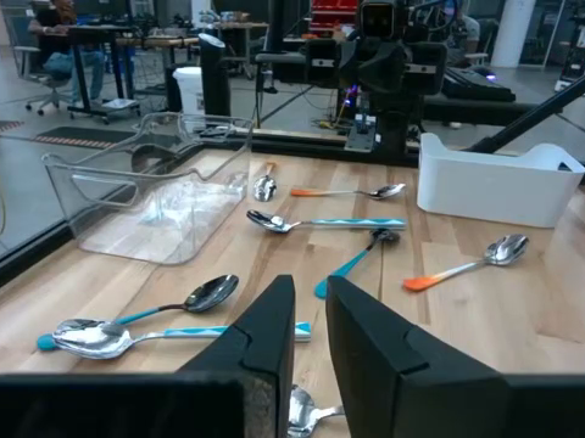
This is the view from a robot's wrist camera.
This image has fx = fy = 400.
pixel (x=435, y=271) distance from lens:
0.429 metres
pixel (x=316, y=225) vs pixel (x=89, y=312) nearer camera:
pixel (x=89, y=312)
pixel (x=237, y=419) observed depth:
0.035 metres
